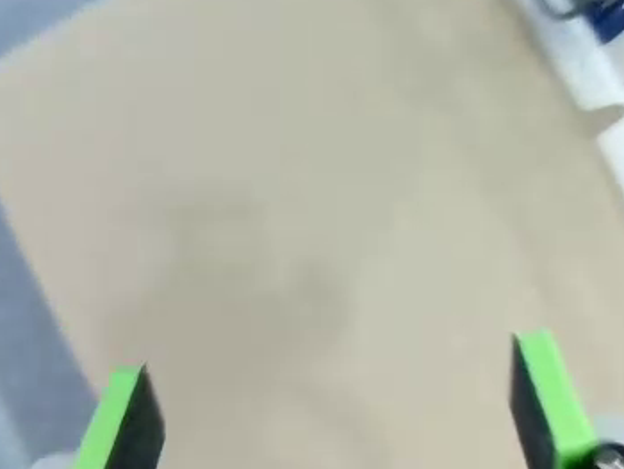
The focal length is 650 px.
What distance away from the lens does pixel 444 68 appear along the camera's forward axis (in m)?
0.468

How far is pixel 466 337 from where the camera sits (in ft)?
1.517

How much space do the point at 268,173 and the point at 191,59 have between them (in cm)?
10.3

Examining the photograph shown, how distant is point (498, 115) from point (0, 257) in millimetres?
1222

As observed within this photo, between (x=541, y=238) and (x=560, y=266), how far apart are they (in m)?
0.027

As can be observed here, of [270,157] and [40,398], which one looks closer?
[270,157]

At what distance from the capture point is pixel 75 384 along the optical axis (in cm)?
134.2

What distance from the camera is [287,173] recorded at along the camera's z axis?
0.459m

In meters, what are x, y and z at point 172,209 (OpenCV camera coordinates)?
(-0.100, -0.017, 0.453)

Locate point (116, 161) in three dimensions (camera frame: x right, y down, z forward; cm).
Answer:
(-14.1, -5.2, 45.2)

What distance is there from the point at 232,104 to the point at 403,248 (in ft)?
0.530

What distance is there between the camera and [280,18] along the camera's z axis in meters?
0.463

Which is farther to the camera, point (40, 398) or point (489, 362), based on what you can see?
point (40, 398)

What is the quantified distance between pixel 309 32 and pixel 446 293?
216 millimetres

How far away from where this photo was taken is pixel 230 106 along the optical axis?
0.459 meters

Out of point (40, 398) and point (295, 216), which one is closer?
point (295, 216)

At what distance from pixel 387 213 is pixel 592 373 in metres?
0.208

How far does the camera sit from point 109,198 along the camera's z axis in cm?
45.1

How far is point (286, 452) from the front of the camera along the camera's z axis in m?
0.450

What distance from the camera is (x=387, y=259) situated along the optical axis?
461 millimetres

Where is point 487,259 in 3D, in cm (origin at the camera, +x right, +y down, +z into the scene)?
(12.9, 1.9, 46.6)
